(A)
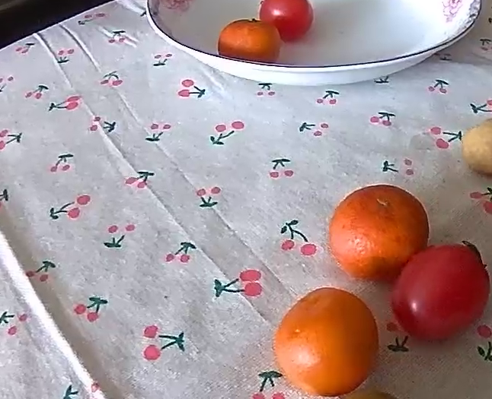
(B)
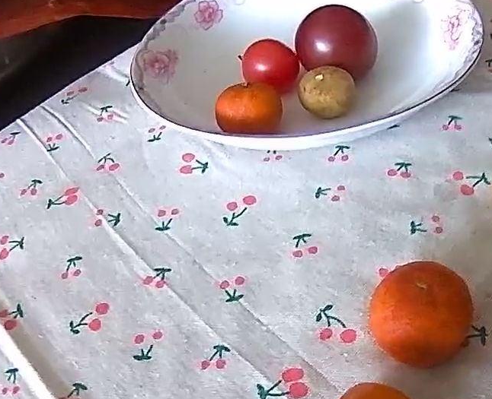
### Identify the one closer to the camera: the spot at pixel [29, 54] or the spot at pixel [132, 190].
the spot at pixel [132, 190]

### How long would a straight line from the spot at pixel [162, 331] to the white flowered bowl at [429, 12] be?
about 21.9 cm

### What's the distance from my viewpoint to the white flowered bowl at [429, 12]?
about 29.2 cm

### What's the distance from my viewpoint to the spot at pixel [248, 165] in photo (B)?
about 26.1 cm

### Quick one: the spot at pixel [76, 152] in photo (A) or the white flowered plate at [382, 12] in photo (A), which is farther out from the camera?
the white flowered plate at [382, 12] in photo (A)

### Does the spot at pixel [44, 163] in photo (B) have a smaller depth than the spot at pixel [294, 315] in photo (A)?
no

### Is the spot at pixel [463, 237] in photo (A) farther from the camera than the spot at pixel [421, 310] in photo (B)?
yes

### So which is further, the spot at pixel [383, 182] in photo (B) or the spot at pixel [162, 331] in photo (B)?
the spot at pixel [383, 182] in photo (B)

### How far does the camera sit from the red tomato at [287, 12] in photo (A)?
about 28.3 cm

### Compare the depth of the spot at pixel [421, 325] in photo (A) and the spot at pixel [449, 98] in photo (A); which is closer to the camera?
the spot at pixel [421, 325] in photo (A)

